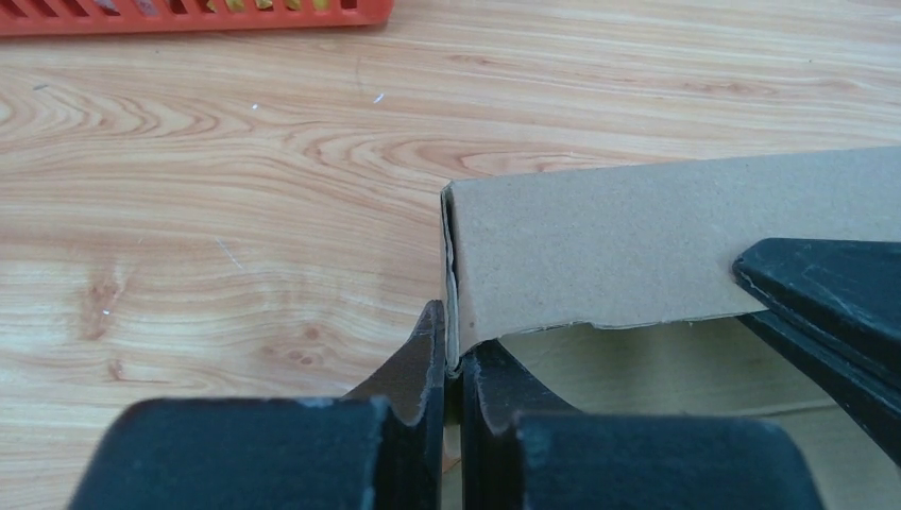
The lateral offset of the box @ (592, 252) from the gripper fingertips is 3.2 centimetres right.
